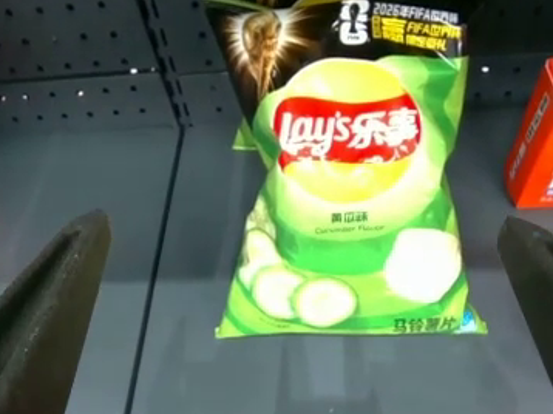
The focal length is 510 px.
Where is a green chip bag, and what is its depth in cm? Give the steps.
Pixel: (348, 67)
Opposite edges: (339, 3), (352, 332)
Size in the image = √((352 − 339)² + (332 − 3)²) = 329 px
Actual size ≈ 18.5 cm
Depth = focal length × actual size ÷ size in the image = 510 × 18.5 ÷ 329 = 28.7 cm
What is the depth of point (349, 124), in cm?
26.3
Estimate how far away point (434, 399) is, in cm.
30.6
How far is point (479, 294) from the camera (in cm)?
34.3
